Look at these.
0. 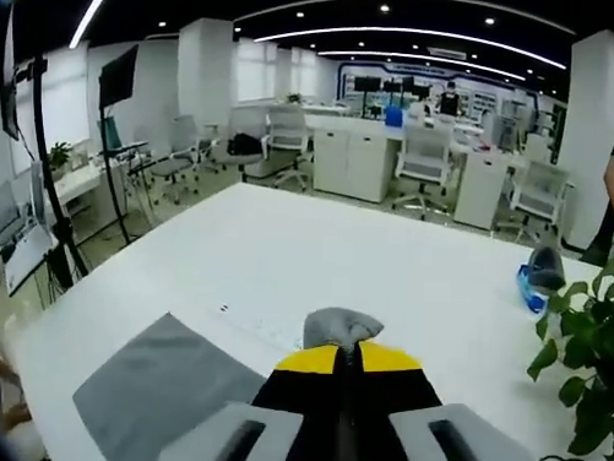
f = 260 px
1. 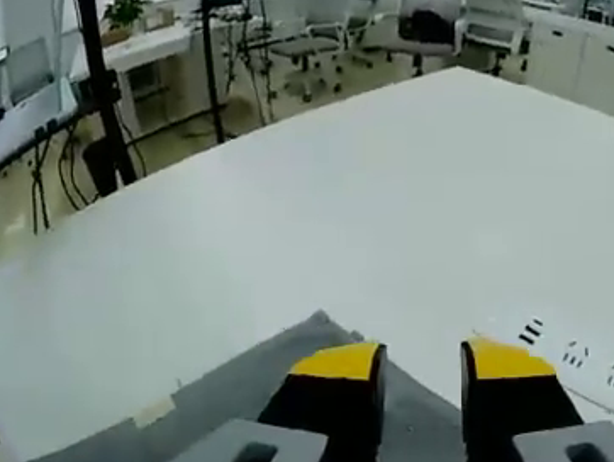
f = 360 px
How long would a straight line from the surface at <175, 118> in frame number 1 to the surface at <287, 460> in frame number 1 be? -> About 9.7 ft, straight-line.
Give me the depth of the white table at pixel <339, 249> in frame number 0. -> Somewhere near 2.3 ft.
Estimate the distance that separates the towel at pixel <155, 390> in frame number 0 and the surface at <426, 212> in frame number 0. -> Best guess: 8.6 ft.
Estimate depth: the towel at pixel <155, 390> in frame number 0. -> 1.1 ft or so.
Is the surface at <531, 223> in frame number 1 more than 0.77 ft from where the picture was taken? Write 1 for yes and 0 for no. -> 1
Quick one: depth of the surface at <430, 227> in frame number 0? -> 2.6 ft, roughly.
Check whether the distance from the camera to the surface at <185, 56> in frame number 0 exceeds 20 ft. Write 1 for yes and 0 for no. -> 0
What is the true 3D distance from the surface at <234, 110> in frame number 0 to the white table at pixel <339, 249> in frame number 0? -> Best guess: 8.5 ft.
